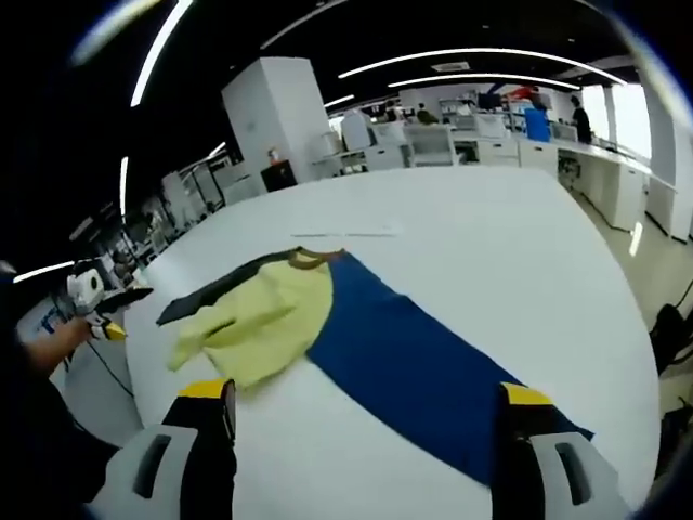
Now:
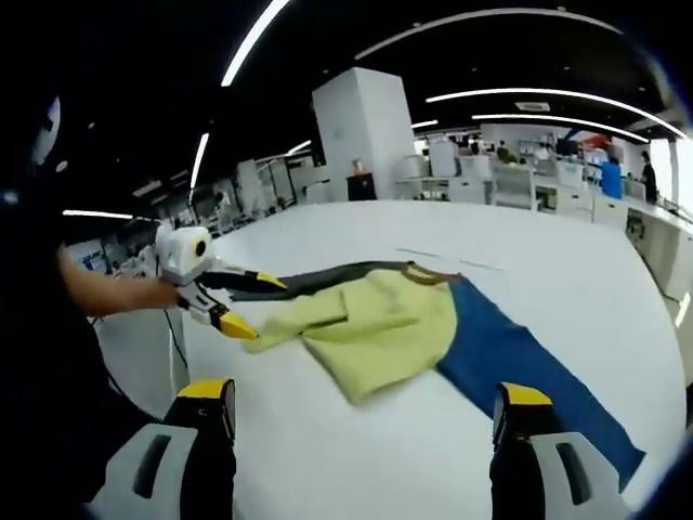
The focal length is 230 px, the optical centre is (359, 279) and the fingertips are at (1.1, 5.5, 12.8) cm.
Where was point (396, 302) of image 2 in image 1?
[276, 294]
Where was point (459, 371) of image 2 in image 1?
[329, 354]
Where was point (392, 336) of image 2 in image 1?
[271, 329]
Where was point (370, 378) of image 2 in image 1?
[250, 376]
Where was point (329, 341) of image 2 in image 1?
[224, 346]
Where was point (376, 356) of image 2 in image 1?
[257, 353]
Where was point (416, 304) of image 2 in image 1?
[294, 292]
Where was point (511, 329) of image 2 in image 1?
[391, 300]
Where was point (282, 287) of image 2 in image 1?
[189, 302]
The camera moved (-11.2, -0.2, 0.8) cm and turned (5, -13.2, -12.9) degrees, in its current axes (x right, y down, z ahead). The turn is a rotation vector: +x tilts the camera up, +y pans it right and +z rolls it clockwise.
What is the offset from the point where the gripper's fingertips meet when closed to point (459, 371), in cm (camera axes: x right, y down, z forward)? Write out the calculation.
Match in image 1: (329, 354)
Lens distortion: too large to triangulate
Depth by eye ≈ 23.1 cm
Right of the camera ≈ 11.4 cm
Down from the camera ≈ 10.5 cm
Offset = (right, down, depth) - fingertips = (11.4, 10.5, 23.1) - (1.1, 5.5, 12.8) = (10.3, 5.0, 10.3) cm
Between the fingers? no
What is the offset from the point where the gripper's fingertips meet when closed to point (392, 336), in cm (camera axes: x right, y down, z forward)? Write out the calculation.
Match in image 1: (271, 329)
Lens distortion: too large to triangulate
Depth by eye ≈ 29.7 cm
Right of the camera ≈ 4.4 cm
Down from the camera ≈ 7.6 cm
Offset = (right, down, depth) - fingertips = (4.4, 7.6, 29.7) - (1.1, 5.5, 12.8) = (3.3, 2.1, 16.9) cm
Between the fingers? no
